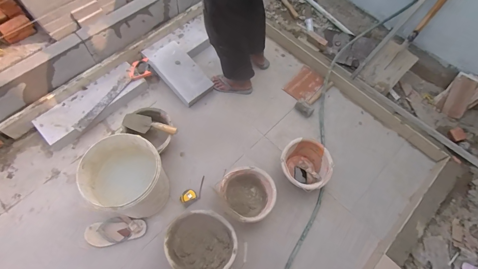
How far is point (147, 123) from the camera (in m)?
1.32
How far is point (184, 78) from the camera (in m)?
1.55
